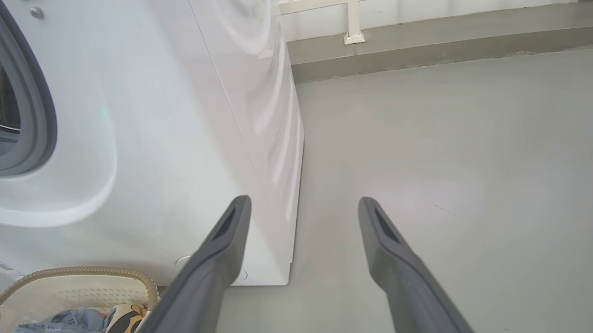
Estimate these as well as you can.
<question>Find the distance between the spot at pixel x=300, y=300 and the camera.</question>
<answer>Approximately 17.2 inches</answer>
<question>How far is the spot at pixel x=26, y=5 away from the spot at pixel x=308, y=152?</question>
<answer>Approximately 22.8 inches</answer>
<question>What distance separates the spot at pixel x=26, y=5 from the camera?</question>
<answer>Approximately 7.6 inches</answer>
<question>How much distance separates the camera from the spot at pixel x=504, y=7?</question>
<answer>Approximately 41.7 inches</answer>
